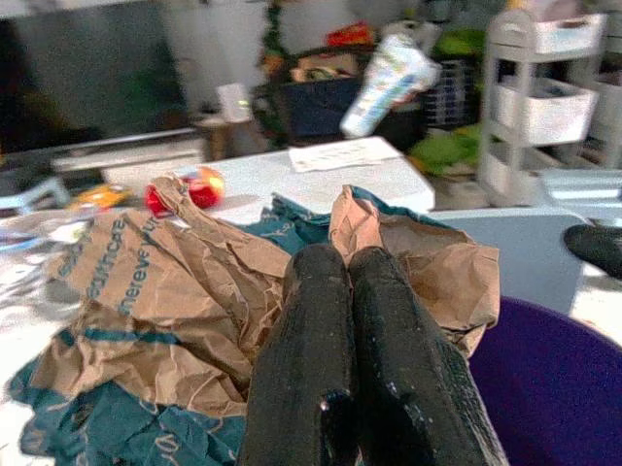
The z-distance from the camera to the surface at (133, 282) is 0.112 m.
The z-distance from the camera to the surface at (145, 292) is 0.110 m.
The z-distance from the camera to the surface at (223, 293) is 0.114 m.
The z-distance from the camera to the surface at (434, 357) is 0.061 m.
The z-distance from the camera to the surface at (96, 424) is 0.106 m.
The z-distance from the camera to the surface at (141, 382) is 0.104 m.
